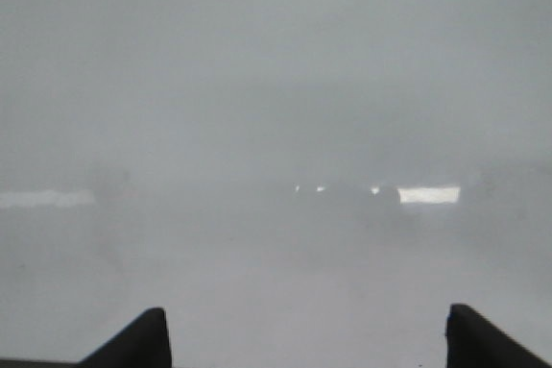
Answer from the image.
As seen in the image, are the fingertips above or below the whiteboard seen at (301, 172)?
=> below
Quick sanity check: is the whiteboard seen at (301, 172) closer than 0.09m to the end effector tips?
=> no
